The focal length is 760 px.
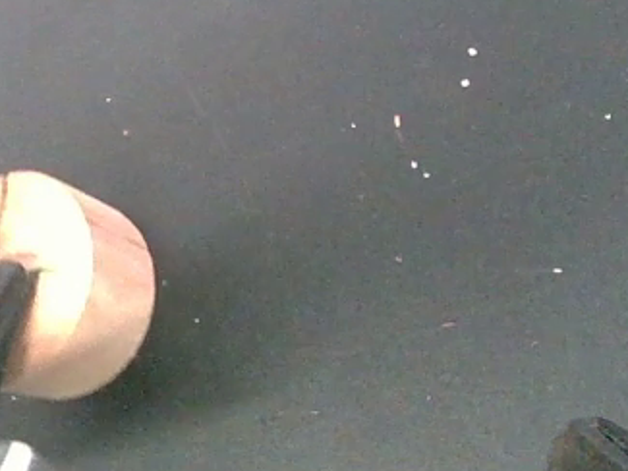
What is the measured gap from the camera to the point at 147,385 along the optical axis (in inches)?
12.86

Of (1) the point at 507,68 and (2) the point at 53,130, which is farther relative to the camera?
(2) the point at 53,130

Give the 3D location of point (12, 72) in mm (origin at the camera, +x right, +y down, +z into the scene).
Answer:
(-172, -93, 409)

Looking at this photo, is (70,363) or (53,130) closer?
(70,363)

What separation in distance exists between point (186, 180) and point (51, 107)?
0.337 feet

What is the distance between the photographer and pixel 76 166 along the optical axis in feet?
1.224

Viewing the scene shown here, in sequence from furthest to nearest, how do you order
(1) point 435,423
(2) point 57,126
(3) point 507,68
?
1. (2) point 57,126
2. (3) point 507,68
3. (1) point 435,423

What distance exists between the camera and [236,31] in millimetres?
361

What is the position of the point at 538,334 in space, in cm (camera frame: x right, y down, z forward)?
(7.7, 3.4, 27.9)

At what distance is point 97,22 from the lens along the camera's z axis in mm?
395

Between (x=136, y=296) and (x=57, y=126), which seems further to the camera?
(x=57, y=126)

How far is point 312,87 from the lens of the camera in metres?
0.337

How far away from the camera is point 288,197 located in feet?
1.073

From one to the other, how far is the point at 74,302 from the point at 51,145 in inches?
4.89

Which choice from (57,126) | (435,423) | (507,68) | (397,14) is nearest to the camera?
(435,423)

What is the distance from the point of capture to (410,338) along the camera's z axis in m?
0.294

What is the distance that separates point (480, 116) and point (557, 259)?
64 millimetres

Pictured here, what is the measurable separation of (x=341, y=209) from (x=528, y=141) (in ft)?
0.250

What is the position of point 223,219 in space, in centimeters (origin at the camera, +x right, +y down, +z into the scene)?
(-4.1, -0.7, 33.6)

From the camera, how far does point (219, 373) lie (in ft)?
1.038

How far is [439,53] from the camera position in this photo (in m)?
0.321

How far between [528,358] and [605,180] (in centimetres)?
6.9

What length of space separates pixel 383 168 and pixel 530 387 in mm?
100
